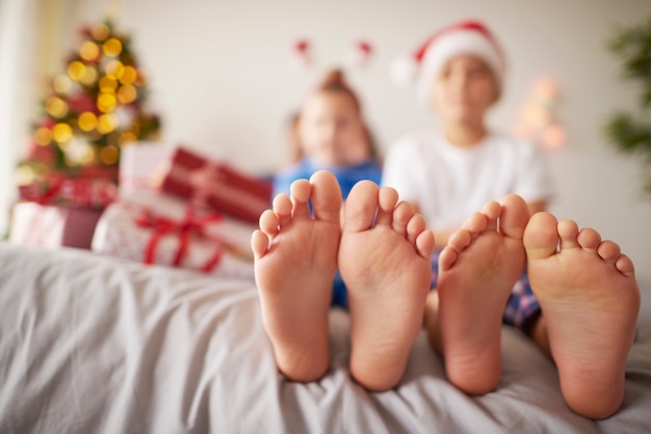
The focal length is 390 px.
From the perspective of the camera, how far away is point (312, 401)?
1.61 feet

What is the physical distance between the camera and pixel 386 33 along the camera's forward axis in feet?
6.95

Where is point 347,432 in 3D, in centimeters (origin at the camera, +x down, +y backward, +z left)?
(25, -46, -3)

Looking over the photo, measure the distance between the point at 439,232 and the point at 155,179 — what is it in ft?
2.94

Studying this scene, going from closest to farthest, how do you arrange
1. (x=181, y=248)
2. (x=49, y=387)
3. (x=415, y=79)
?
1. (x=49, y=387)
2. (x=181, y=248)
3. (x=415, y=79)

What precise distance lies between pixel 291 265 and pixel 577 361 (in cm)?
37

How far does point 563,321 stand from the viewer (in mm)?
495

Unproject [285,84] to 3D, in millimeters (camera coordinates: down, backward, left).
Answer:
(-744, -2213, 225)

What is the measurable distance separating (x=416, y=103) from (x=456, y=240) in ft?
5.76

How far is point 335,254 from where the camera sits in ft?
1.77

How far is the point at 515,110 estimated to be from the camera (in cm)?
200

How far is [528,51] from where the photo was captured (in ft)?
6.62

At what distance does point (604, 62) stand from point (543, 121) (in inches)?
18.3

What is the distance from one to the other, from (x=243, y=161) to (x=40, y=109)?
3.39 feet

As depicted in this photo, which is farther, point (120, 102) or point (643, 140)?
point (120, 102)

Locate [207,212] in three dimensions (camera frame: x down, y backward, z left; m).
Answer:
(-0.01, -1.17, 0.35)

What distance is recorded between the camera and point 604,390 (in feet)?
1.55

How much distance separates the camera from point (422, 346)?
0.63 meters

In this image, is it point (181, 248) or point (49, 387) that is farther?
point (181, 248)

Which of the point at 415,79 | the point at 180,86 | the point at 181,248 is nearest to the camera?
the point at 181,248

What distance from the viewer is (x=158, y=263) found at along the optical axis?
2.89 feet

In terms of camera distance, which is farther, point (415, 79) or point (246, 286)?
point (415, 79)

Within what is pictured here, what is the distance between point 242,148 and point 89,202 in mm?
1313
